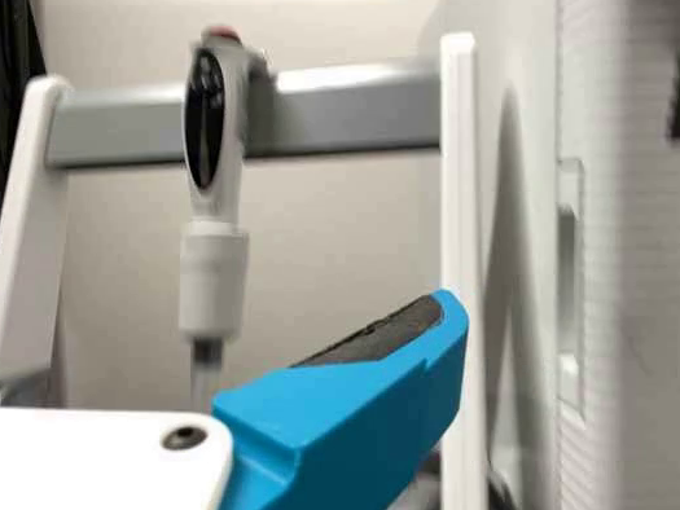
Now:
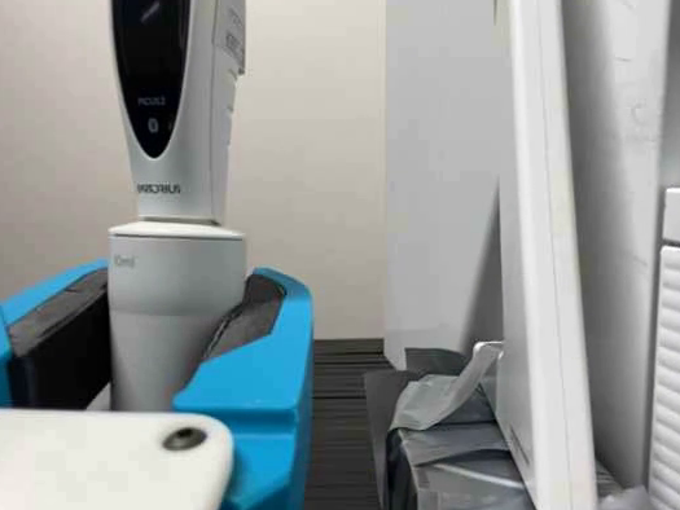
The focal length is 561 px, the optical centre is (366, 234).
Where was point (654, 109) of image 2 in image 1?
[551, 295]
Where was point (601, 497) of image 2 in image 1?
out of view
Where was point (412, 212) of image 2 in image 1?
hidden
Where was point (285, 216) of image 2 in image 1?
[352, 288]
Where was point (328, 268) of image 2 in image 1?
hidden
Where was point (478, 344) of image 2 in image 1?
hidden
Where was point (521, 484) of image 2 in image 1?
out of view
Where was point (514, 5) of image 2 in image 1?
[445, 213]
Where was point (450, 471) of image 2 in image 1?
out of view
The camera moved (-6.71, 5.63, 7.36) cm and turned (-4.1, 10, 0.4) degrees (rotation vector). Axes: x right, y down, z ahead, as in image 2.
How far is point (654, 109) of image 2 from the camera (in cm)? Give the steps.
Same point in image 1: (551, 295)
Lens distortion: small
With the camera's turn undone = (551, 295) rotated by (4.1, -10, -0.4) degrees = (447, 252)
Disparity in x = 447 − 654 = -207 px
Pixels from centre = 447 − 366 = 81 px
Depth = (focal length × move right − pixels from centre × move ahead) ÷ disparity = (561 × (-6.71) − 81 × 7.36) ÷ (-207) = (-3764.31 − 596.16) ÷ (-207) = -4360.47 ÷ (-207) = 21.1 cm
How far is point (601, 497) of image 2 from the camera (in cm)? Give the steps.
Same point in image 1: out of view, so can't triangulate
Depth by eye ≈ 20.7 cm
